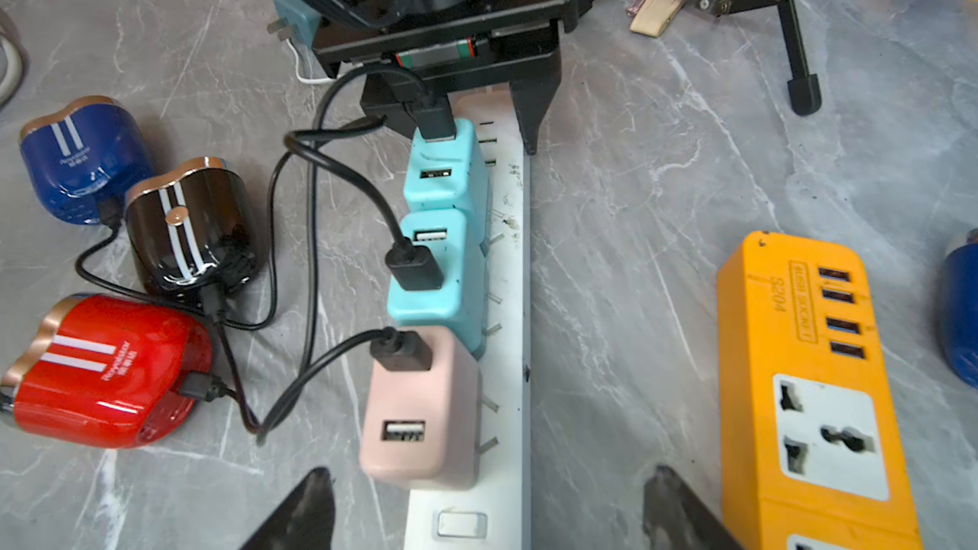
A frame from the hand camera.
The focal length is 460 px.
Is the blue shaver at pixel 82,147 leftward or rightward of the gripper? The blue shaver at pixel 82,147? left.
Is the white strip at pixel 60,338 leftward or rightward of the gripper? The white strip at pixel 60,338? left.
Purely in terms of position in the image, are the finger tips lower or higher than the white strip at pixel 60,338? In the image, the finger tips appear lower than the white strip at pixel 60,338.
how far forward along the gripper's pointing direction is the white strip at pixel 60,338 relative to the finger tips Around 3.2 in forward.
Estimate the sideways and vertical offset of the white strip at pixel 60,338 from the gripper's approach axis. Move the gripper 6.8 in left and 1.1 in down.
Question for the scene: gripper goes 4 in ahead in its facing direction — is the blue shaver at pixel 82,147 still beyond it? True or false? true
